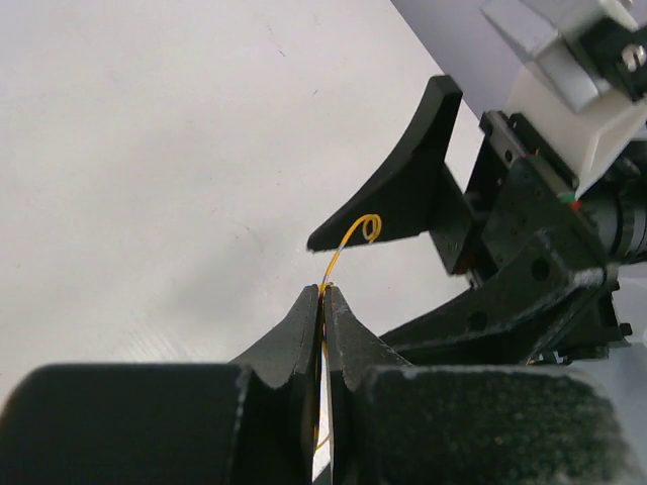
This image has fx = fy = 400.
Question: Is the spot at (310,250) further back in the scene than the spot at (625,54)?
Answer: Yes.

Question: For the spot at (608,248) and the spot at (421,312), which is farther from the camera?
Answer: spot at (421,312)

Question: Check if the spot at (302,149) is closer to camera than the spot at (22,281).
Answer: No.

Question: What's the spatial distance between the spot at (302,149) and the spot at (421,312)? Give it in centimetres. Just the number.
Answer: 24.5

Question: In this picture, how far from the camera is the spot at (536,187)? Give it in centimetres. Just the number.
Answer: 15.0

